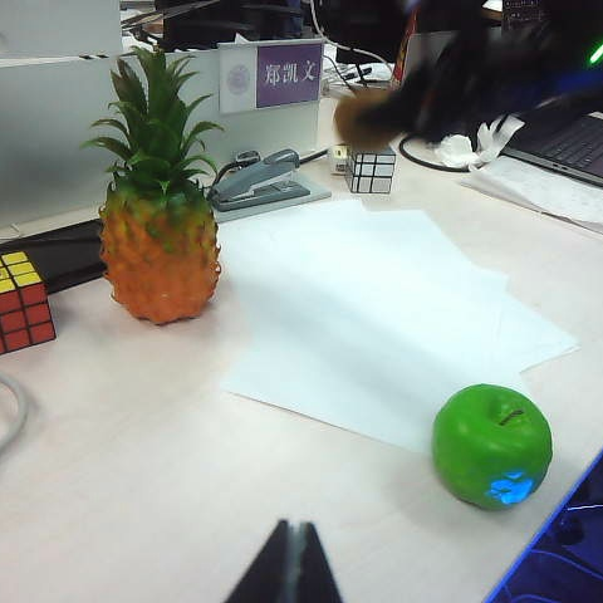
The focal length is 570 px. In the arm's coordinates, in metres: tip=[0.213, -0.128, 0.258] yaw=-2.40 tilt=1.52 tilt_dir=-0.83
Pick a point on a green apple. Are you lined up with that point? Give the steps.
Green apple: at (493, 440)
Spot straight below the gripper: below the image
Gap right in the image ≈ 0.104 m
Gap up in the image ≈ 0.201 m
Image right, in the arm's axes = (cos(yaw), sin(yaw)) = (cos(-2.40), sin(-2.40)) = (-0.737, -0.675)
Image up, in the arm's axes = (-sin(yaw), cos(yaw)) = (0.675, -0.737)
Move = gap right × image right + gap up × image up = 0.104 × (-0.737, -0.675) + 0.201 × (0.675, -0.737) = (0.059, -0.218) m
New position = tip + move = (0.213, -0.128) + (0.059, -0.218) = (0.272, -0.346) m
Distance to move = √(0.059² + (-0.218)²) = 0.226 m
Lined up (within 0.02 m)? 0.226 ≥ 0.02, so no
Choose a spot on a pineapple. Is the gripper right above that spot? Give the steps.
Pineapple: at (160, 248)
Spot straight below the gripper: below the image
Gap right in the image ≈ -0.147 m
Gap up in the image ≈ 0.358 m
Image right, in the arm's axes = (cos(yaw), sin(yaw)) = (cos(-2.40), sin(-2.40)) = (-0.737, -0.675)
Image up, in the arm's axes = (-sin(yaw), cos(yaw)) = (0.675, -0.737)
Move = gap right × image right + gap up × image up = -0.147 × (-0.737, -0.675) + 0.358 × (0.675, -0.737) = (0.350, -0.165) m
New position = tip + move = (0.213, -0.128) + (0.350, -0.165) = (0.563, -0.293) m
Distance to move = √(0.350² + (-0.165)²) = 0.387 m
Lined up (within 0.02 m)? 0.387 ≥ 0.02, so no
